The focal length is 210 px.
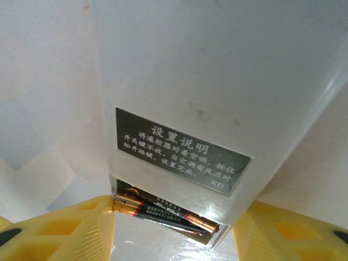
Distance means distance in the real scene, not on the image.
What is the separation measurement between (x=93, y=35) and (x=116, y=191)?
0.06 meters

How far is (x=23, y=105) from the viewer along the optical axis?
0.11 metres

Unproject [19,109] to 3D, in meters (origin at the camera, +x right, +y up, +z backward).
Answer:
(-0.079, 0.011, -0.109)

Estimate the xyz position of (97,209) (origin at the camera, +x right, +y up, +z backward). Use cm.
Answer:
(-2.7, -2.8, -7.6)

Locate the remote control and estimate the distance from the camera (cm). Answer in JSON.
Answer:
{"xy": [217, 81], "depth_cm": 4.5}

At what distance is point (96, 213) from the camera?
0.240 ft

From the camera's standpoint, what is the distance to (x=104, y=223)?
77mm

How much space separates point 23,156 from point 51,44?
0.312ft

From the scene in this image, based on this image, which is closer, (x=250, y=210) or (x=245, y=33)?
(x=245, y=33)

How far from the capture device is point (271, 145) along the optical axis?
1.90 inches

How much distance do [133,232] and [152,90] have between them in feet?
0.39

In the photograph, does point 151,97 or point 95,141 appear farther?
point 95,141

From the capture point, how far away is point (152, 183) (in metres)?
0.07

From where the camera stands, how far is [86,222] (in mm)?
68

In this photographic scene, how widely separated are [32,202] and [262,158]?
8.04 inches

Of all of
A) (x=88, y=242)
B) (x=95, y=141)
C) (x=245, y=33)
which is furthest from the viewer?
(x=95, y=141)

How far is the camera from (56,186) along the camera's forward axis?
0.476ft

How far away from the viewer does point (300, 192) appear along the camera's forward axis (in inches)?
2.91
